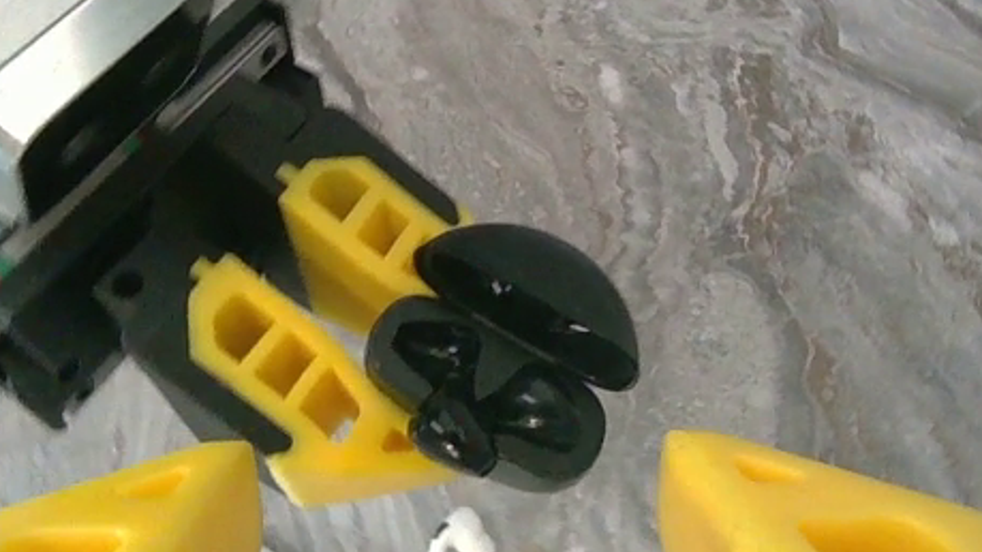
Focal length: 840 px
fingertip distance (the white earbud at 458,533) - 254 mm.
